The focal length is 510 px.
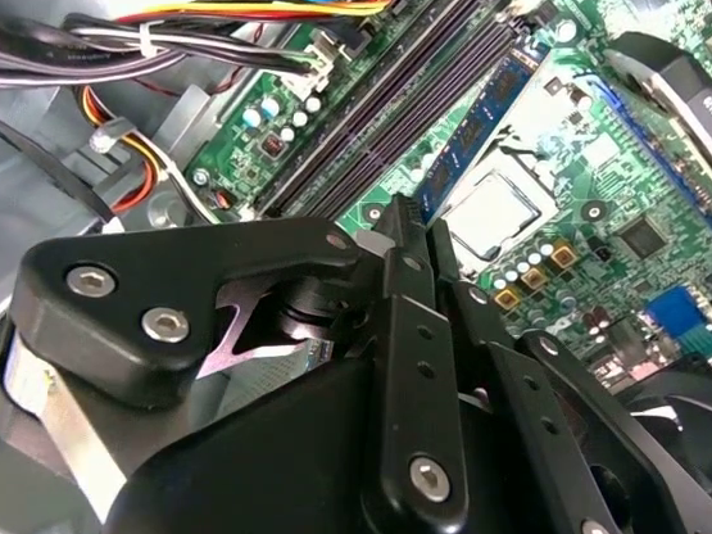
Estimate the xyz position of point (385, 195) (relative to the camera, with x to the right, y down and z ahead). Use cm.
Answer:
(1.4, -3.5, 24.7)

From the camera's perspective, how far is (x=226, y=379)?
0.334 metres

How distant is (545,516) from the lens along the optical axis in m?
0.068

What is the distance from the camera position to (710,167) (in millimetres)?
154

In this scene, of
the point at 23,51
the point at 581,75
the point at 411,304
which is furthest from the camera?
the point at 581,75

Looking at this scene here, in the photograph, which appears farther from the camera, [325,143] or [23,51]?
[325,143]

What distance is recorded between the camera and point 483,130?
15.6 centimetres

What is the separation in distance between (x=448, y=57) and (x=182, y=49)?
0.104 metres

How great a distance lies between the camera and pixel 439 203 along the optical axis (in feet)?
0.526

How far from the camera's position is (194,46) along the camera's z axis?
0.536ft

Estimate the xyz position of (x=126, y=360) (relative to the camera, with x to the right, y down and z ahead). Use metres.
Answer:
(-0.030, 0.012, 0.068)

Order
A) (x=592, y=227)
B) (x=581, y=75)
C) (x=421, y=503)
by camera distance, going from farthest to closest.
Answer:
(x=592, y=227) → (x=581, y=75) → (x=421, y=503)

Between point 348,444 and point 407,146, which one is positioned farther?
point 407,146

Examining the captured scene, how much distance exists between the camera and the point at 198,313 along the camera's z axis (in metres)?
0.079

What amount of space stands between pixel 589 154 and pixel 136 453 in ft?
0.727

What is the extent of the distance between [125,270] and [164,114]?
0.189 meters

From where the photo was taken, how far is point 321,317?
11.7 cm

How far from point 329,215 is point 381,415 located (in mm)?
183

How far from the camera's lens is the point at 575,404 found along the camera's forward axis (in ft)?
0.355

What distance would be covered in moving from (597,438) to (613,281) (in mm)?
183

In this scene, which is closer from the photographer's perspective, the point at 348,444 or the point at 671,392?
the point at 348,444

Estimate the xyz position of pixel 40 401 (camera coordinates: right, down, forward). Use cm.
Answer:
(-4.7, 2.0, 7.7)
